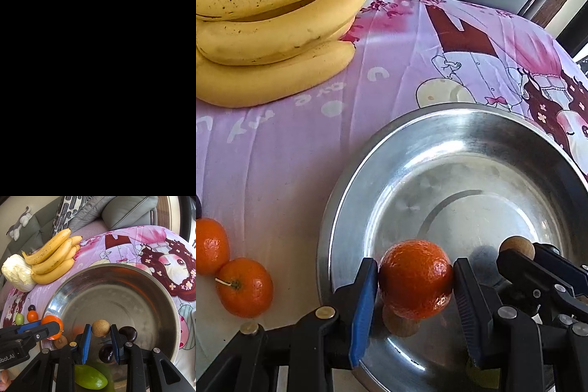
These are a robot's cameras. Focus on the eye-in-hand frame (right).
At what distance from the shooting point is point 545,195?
200mm

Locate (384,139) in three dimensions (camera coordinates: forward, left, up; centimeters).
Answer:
(15.6, 0.5, 3.5)

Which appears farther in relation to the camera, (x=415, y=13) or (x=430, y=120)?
(x=415, y=13)

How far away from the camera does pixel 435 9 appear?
0.282 m

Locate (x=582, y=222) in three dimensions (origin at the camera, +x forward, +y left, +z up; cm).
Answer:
(18.2, -17.1, -2.3)

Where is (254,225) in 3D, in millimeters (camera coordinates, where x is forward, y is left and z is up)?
(153, 93, -19)

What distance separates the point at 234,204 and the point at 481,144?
0.640ft

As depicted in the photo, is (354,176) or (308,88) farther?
(308,88)

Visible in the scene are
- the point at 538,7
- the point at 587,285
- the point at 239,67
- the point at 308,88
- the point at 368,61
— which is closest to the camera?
the point at 587,285

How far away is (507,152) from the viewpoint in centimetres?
20.1

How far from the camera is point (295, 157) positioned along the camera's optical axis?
173 millimetres

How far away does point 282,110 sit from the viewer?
0.612 feet

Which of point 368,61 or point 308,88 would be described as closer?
point 308,88

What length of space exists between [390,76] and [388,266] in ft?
0.572

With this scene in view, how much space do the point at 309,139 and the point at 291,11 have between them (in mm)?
112

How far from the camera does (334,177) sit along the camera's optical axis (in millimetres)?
173

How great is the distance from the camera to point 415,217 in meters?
0.177

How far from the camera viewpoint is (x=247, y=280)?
4.80 inches

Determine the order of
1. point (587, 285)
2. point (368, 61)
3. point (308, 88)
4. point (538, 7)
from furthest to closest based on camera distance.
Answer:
1. point (538, 7)
2. point (368, 61)
3. point (308, 88)
4. point (587, 285)

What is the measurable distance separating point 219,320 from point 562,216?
288mm

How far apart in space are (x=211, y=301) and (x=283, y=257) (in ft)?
0.215

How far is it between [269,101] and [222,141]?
0.052 meters

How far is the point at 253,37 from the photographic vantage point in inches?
5.51
